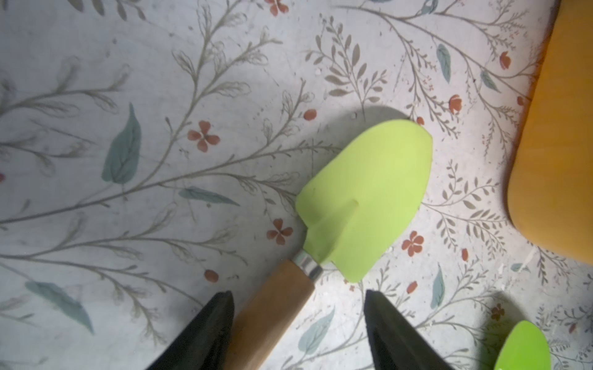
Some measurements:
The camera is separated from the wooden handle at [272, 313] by ninety-five millimetres.
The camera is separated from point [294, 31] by one hundred eleven millimetres.
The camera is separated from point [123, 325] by one hundred two millimetres.
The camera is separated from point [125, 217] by ninety-nine millimetres.
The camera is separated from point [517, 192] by one hundred forty-five millimetres.
